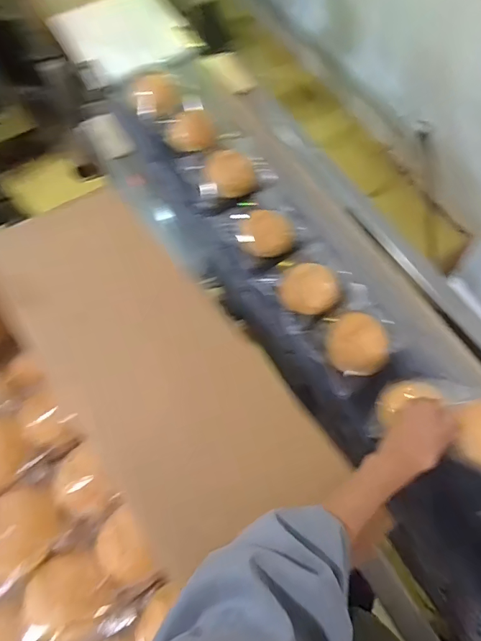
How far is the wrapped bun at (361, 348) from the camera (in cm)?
68.1
